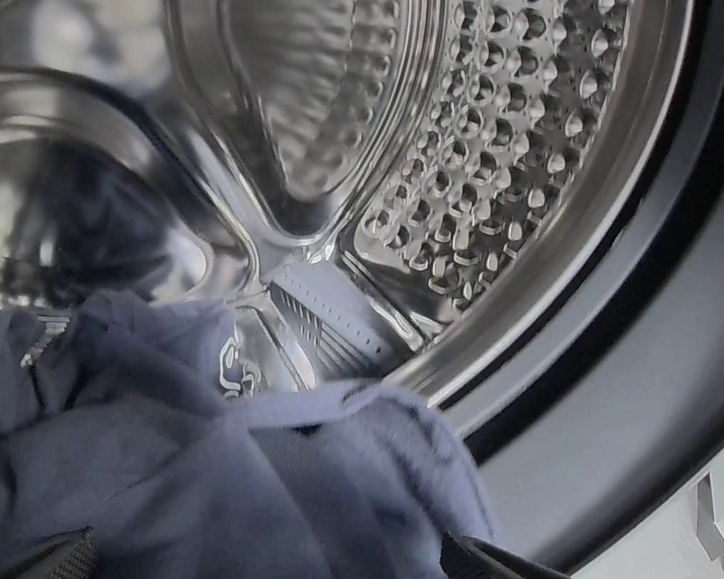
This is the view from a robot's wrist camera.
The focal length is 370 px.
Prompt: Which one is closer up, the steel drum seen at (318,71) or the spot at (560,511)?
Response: The spot at (560,511).

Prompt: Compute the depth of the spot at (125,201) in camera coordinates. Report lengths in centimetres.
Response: Around 23.4 centimetres.

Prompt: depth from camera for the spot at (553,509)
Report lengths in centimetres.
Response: Around 10.2 centimetres.

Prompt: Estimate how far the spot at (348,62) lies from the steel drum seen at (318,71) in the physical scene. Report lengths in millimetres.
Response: Around 31 millimetres.

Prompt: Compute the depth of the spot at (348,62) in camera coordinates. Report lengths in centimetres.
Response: Around 28.7 centimetres.

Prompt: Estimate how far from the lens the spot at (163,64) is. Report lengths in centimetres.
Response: Around 18.6 centimetres.

